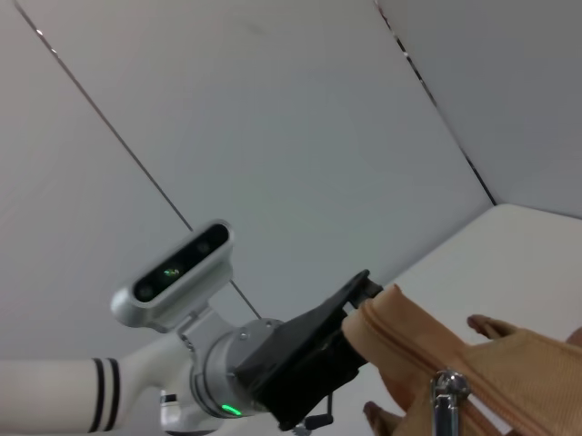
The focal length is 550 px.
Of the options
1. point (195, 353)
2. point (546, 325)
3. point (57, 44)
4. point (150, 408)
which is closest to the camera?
point (195, 353)

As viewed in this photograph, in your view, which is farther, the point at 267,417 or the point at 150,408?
the point at 150,408

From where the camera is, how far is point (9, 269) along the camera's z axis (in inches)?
29.72

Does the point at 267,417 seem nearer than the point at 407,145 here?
Yes

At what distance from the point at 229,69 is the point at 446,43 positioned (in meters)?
0.290

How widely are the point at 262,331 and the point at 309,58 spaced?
54.3 cm

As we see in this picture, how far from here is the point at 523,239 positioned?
726 mm

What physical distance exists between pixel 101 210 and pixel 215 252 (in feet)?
1.476

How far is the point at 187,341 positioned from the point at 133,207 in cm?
44.3

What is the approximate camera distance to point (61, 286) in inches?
30.42

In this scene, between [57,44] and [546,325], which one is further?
[57,44]

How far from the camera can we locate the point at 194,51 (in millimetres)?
752

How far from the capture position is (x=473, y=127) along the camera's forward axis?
2.542 ft

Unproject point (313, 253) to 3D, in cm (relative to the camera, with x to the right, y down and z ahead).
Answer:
(2.5, 5.3, 83.6)

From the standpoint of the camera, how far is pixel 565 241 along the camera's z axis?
0.668 m

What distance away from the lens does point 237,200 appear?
0.799 metres

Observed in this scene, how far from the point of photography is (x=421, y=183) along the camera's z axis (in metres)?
0.849

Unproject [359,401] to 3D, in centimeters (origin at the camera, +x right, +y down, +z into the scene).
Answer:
(7.2, 21.0, 63.7)

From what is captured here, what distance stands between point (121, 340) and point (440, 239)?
0.506 meters

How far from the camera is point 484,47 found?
2.130 ft

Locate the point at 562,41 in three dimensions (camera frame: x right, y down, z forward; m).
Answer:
(0.255, -0.172, 0.535)

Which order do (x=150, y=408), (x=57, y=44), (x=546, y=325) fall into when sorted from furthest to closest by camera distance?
(x=150, y=408) → (x=57, y=44) → (x=546, y=325)

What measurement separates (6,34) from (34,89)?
7.4 cm
